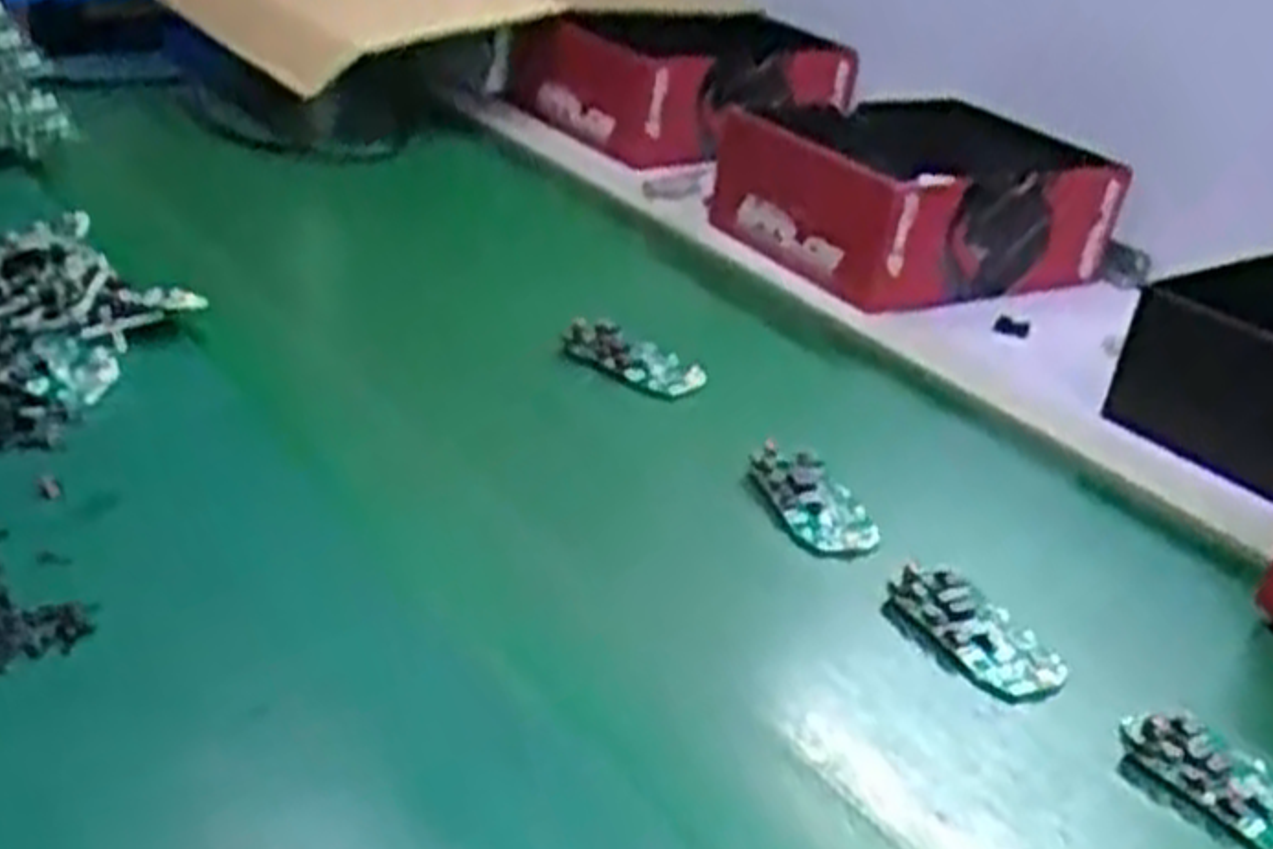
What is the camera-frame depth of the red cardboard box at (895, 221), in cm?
108.9
